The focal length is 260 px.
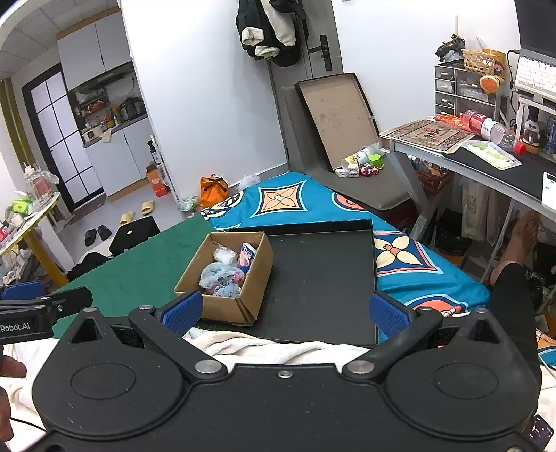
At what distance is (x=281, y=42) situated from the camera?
1137 mm

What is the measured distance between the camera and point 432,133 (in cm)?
55.7

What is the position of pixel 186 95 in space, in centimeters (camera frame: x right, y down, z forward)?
(-65.6, -88.7, 146.3)

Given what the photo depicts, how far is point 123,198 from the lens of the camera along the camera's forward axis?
8.064ft

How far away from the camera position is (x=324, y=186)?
0.886 meters

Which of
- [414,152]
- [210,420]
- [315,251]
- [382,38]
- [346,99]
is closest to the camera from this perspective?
[210,420]

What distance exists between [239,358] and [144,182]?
9.028 ft

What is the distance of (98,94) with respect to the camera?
6.995 feet

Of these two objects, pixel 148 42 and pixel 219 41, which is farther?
pixel 219 41

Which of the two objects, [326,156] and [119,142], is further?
[119,142]

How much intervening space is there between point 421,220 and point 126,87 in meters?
3.273

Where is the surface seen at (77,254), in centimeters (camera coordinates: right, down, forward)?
(-190.4, 23.4, 178.7)

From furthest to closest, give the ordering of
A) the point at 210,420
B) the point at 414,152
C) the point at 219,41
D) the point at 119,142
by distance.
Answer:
the point at 119,142 → the point at 219,41 → the point at 414,152 → the point at 210,420

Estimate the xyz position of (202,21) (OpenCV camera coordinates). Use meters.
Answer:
(-0.546, -1.365, 1.223)

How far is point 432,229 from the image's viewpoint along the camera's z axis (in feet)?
2.928

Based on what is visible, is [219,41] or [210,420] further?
[219,41]

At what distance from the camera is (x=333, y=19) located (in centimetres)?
93.9

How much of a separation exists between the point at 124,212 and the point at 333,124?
2123 mm

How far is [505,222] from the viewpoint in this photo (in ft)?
1.921

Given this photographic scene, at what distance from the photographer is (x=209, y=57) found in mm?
1394

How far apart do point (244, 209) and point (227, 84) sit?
1.182 m

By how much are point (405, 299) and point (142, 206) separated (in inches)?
86.00

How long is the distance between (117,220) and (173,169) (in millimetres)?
931
